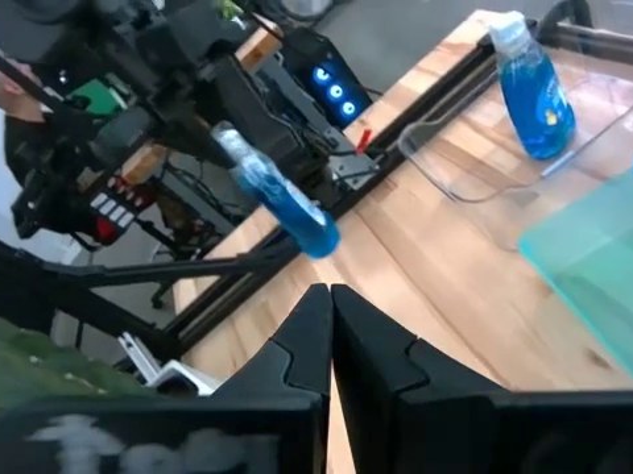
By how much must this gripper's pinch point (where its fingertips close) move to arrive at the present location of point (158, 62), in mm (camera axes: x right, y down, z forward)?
(-136, -162, 237)

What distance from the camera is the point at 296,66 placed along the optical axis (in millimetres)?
2037

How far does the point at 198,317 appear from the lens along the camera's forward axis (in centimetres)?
71.2

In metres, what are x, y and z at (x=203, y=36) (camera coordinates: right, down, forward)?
(-0.089, -0.159, 0.332)

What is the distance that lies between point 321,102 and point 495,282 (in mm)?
1874

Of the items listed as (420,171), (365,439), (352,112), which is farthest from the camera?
(352,112)

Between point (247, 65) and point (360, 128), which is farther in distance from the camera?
point (247, 65)

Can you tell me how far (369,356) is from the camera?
0.07 meters

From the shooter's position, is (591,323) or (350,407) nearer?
(350,407)

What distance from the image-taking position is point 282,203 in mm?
420

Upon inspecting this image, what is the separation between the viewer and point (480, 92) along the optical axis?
626mm

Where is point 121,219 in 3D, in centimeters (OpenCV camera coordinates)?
(-80.6, -7.4, 173.5)

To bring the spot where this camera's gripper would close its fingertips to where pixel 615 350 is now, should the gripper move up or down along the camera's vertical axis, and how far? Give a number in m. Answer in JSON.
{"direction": "down", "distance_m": 0.075}

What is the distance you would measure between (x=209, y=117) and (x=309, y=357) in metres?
0.39

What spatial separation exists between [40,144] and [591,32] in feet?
5.99

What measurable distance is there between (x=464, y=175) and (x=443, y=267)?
13.6cm

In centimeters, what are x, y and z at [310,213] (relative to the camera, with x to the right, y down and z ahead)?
(-0.6, -2.3, 43.3)

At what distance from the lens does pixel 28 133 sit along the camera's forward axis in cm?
171.1

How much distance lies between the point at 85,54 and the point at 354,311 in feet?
1.17

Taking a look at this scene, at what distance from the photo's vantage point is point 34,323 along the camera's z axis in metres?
0.53

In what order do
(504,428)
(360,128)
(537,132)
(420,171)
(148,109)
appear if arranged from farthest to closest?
(360,128), (420,171), (537,132), (148,109), (504,428)

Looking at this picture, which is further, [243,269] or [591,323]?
[243,269]

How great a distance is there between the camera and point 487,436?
0.04 metres

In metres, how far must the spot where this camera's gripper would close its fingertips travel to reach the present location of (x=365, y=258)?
0.47

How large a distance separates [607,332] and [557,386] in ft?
0.20

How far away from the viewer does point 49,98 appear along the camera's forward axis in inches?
58.54

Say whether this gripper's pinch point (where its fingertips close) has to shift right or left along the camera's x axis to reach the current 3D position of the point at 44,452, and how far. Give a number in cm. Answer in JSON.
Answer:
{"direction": "left", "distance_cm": 2.7}
